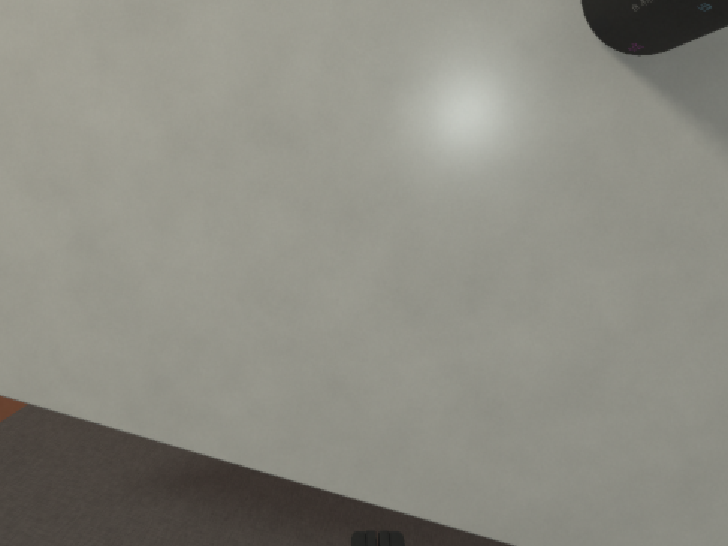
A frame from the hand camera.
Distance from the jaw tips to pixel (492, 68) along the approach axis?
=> approx. 23.8 cm
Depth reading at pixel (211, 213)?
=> approx. 34.8 cm
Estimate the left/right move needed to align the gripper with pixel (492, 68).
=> right 7.0 cm
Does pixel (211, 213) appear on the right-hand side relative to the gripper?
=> no
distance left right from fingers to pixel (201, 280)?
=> left 9.0 cm
